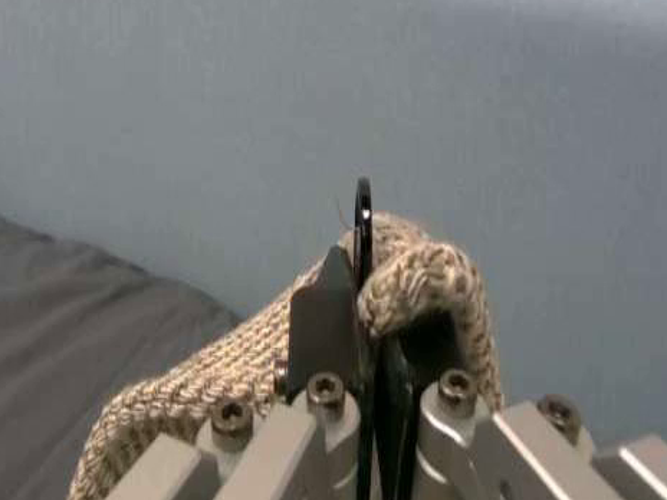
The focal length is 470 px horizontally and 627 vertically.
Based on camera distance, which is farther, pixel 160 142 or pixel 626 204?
pixel 160 142

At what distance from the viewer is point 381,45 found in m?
0.497

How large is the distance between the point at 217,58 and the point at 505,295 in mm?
385

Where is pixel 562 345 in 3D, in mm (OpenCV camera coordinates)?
(255, 80, 530)

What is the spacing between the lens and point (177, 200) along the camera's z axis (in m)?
0.605

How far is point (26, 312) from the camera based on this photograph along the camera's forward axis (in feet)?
1.647

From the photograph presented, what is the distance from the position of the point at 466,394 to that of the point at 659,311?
20.30 inches

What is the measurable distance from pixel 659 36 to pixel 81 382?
0.595 m

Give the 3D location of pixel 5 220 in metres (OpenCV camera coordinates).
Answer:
(-0.497, -0.034, 0.683)

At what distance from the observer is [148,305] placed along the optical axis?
22.28 inches

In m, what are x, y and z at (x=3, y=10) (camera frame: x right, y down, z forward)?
(-0.430, -0.233, 0.597)

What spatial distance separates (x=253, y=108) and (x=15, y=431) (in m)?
0.345

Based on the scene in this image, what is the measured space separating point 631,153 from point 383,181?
0.242 m

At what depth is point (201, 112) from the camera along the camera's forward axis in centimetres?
56.6

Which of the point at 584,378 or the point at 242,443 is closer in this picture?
the point at 242,443

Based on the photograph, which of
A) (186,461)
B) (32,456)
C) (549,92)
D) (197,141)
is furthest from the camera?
(197,141)

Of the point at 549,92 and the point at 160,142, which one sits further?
the point at 160,142

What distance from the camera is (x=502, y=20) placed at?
0.466 m

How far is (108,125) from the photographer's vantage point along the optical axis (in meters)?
0.603

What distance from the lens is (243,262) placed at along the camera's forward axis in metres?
0.605

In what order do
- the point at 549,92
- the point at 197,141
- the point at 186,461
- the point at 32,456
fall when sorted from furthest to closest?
the point at 197,141, the point at 549,92, the point at 32,456, the point at 186,461

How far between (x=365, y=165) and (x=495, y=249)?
15.8 centimetres

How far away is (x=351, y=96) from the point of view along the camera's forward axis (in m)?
0.518
